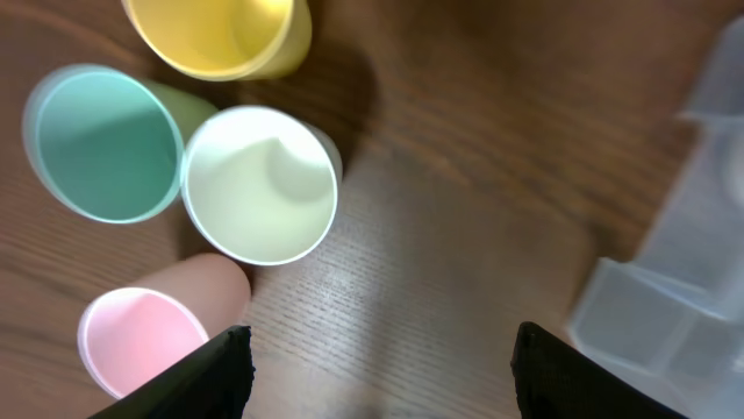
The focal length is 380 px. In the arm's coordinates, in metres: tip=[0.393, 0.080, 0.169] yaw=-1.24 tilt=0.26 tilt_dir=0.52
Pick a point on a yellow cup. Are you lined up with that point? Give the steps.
Yellow cup: pixel (226, 40)
Going straight down, the gripper lands at: (386, 208)
Offset right in the picture ~ -0.103 m
Offset up in the picture ~ 0.109 m
Picture right, in the arm's axes = (cos(yaw), sin(yaw)) = (cos(-1.24), sin(-1.24)) = (0.325, -0.946)
Picture up, in the arm's axes = (-sin(yaw), cos(yaw)) = (0.946, 0.325)
Move = offset right * picture right + offset up * picture up = -0.103 * (0.325, -0.946) + 0.109 * (0.946, 0.325) = (0.070, 0.133) m
New position = tip + move = (0.393, 0.080) + (0.070, 0.133) = (0.463, 0.213) m
Distance to move = sqrt(0.070**2 + 0.133**2) = 0.150 m
Lined up (within 0.02 m)? 0.150 >= 0.02, so no
